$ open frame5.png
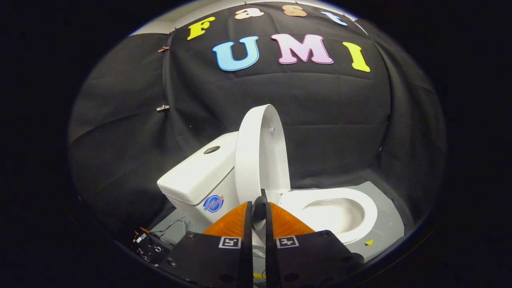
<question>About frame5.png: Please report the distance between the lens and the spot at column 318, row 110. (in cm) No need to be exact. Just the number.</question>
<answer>75</answer>
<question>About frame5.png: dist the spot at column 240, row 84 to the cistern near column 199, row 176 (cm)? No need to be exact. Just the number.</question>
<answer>73</answer>
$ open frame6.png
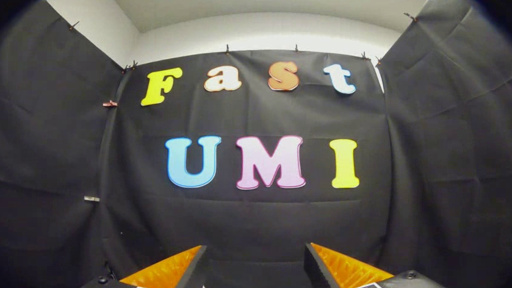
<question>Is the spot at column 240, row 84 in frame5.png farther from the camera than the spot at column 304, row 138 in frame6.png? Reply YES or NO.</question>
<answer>NO.</answer>
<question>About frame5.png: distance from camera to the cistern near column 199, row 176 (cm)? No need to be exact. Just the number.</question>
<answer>23</answer>
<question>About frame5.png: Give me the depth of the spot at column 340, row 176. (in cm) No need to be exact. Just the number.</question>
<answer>97</answer>
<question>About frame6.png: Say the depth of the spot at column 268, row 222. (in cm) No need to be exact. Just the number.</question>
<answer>91</answer>
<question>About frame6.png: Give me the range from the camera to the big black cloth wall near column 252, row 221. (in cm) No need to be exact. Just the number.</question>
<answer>91</answer>
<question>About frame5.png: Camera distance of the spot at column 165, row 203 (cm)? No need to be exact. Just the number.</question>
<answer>97</answer>
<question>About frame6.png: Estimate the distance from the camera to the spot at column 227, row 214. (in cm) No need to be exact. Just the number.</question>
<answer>93</answer>
